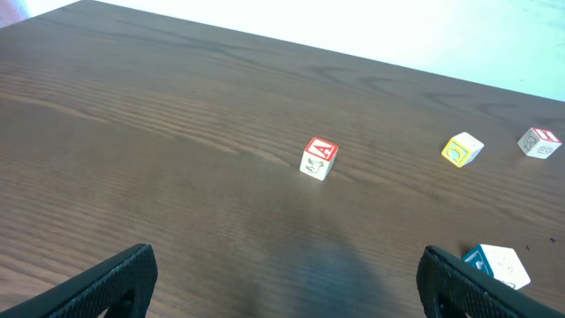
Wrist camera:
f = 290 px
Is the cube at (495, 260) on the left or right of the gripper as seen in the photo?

right

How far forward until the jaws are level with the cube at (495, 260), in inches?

4.3 inches

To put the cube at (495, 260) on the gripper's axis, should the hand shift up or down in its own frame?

down

